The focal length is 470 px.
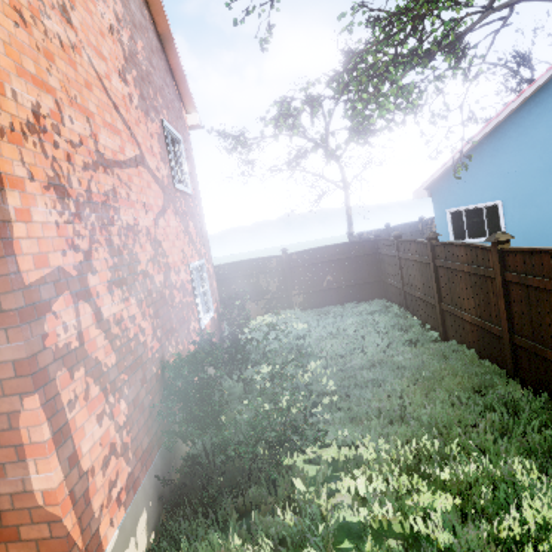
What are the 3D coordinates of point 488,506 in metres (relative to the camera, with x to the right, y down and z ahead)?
(2.10, 2.33, 5.06)

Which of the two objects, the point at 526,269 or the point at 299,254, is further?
the point at 299,254

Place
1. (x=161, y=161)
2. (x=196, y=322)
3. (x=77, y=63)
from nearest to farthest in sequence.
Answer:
(x=77, y=63) → (x=161, y=161) → (x=196, y=322)

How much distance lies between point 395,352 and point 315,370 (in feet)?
6.78

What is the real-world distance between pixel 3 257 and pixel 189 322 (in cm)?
577

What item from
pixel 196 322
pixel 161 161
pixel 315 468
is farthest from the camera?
pixel 196 322

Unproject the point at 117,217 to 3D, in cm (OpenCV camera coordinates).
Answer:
(-200, -73, 574)

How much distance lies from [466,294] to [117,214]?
23.5 feet

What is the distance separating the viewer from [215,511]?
18.8 feet

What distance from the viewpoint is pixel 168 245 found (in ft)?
26.9

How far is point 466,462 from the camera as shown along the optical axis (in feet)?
19.3

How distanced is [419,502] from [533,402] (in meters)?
2.82

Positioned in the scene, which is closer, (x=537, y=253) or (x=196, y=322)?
(x=537, y=253)

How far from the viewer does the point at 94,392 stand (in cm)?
424

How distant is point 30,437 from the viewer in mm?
3282

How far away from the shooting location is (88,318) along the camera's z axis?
14.4 feet

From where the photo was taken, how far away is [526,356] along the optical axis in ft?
26.0

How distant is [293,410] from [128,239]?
4.12 m

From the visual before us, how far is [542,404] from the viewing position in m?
7.53

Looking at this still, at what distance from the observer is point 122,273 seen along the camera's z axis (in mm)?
5561

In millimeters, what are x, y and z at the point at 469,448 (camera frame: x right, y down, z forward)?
(2352, 2155, 6239)

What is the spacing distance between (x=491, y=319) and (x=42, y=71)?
807cm

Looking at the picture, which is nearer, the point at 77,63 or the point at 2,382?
the point at 2,382
